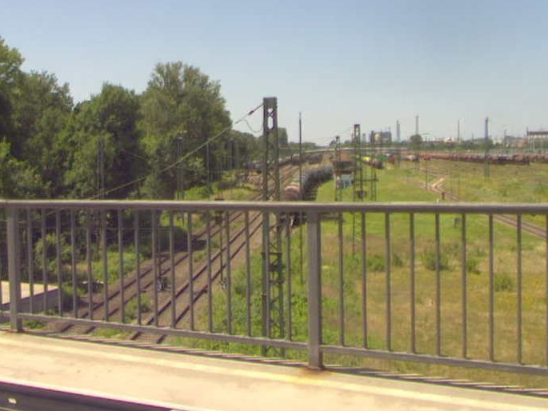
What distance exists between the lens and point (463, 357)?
38.8m

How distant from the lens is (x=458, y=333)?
4400cm

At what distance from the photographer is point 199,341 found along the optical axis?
41080 mm

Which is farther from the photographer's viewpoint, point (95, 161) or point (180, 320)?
point (95, 161)

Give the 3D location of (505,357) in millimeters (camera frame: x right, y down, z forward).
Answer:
(10083, 6600, 38858)

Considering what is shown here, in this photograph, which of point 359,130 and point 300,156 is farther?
point 359,130

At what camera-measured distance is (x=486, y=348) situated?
4075 centimetres

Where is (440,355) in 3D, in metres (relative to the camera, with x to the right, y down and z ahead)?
(7.44, 6.69, 39.40)

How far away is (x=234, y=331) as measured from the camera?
1605 inches

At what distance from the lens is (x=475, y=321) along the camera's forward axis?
1852 inches

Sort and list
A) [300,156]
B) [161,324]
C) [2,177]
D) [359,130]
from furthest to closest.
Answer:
[359,130] > [300,156] > [2,177] > [161,324]

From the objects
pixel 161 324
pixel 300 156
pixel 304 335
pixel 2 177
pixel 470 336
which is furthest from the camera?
pixel 300 156

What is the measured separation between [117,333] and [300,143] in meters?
18.6

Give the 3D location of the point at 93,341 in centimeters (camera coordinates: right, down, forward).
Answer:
(-962, 701, 4133)

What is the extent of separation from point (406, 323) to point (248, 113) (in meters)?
25.3

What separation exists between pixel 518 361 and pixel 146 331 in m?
18.8

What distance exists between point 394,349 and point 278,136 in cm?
1878

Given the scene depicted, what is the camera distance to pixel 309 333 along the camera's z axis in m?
38.7

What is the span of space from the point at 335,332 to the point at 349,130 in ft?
94.8

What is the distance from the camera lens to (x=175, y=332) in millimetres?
44568

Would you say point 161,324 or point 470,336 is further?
point 161,324

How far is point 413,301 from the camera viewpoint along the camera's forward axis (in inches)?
2115

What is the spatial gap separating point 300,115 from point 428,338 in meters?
17.9
